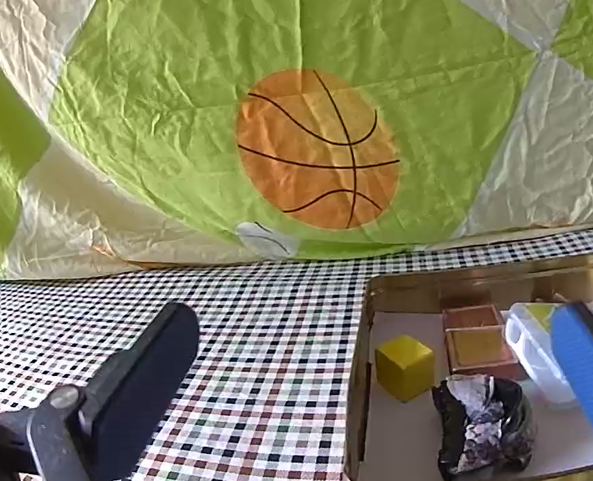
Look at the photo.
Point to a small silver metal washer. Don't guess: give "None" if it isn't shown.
None

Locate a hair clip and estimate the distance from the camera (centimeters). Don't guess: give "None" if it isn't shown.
None

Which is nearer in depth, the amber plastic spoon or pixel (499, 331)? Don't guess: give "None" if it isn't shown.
None

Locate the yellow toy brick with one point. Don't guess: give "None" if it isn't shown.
(404, 368)

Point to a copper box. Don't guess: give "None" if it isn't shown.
(474, 338)

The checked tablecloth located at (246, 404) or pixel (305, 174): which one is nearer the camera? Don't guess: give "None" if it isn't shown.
the checked tablecloth located at (246, 404)

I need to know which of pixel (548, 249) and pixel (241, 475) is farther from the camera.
pixel (548, 249)

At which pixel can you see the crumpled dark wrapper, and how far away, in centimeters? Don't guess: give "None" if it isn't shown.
(483, 425), 16.7 cm

